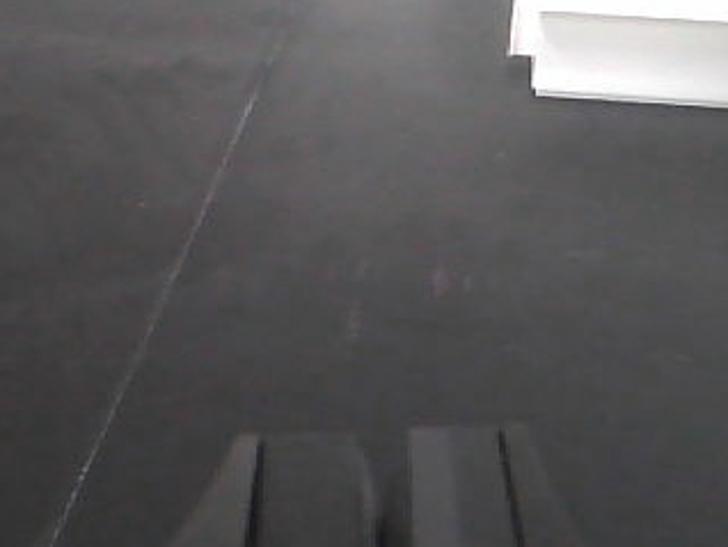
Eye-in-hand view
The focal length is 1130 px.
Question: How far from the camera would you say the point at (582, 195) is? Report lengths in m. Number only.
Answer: 0.469

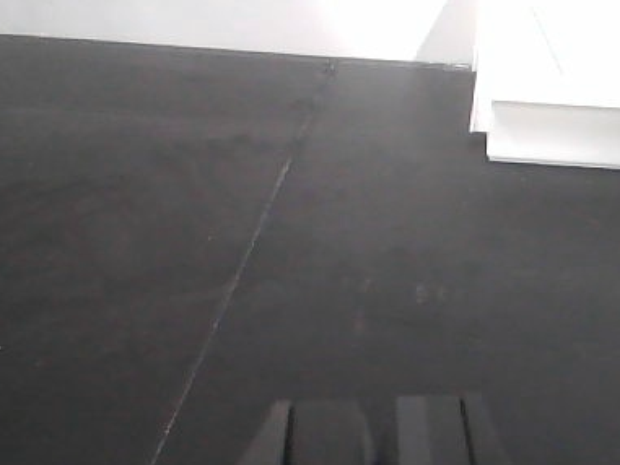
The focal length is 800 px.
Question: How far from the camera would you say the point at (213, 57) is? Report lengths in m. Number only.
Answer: 0.728

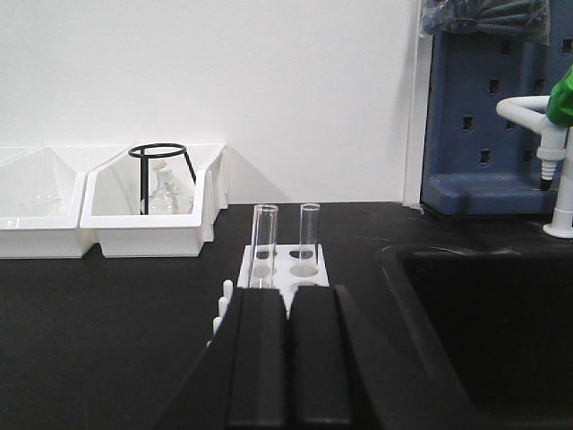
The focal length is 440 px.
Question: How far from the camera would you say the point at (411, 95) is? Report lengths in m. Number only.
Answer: 0.732

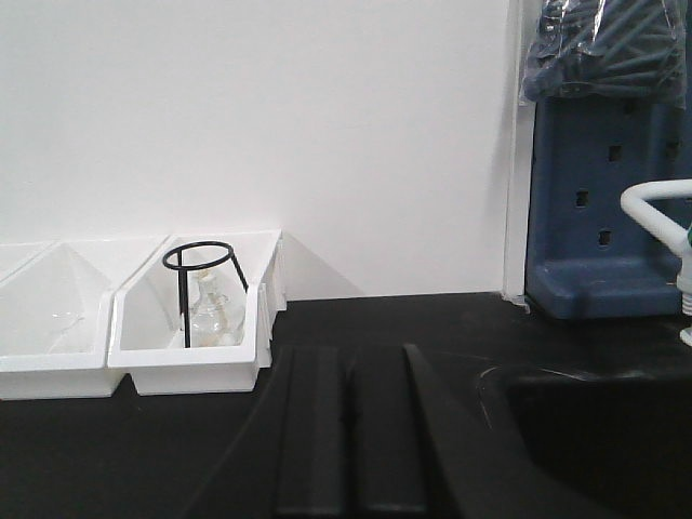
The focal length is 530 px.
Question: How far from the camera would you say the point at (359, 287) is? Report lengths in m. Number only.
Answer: 0.779

